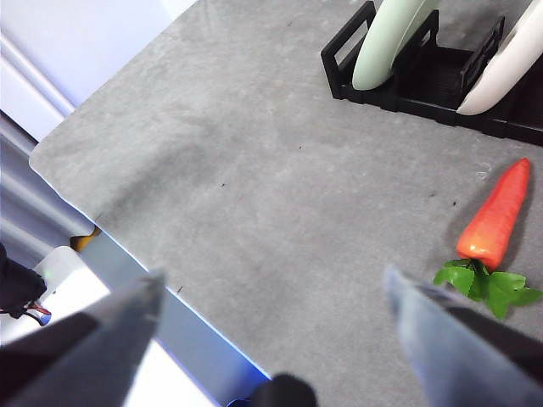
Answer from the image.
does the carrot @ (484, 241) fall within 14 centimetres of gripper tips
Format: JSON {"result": false}
